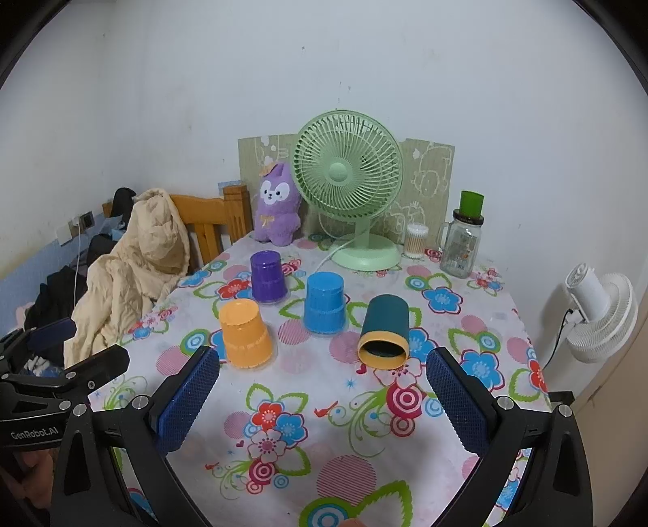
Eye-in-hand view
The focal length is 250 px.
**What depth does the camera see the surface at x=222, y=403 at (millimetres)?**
264 mm

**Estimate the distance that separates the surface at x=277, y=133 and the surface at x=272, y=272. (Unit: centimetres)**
43.1 cm

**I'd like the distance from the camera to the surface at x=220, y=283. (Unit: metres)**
0.495 m

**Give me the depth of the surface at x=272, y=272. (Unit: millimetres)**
413 mm

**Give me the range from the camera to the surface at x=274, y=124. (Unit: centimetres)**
58.5 cm

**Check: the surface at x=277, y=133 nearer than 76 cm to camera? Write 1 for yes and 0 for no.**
1

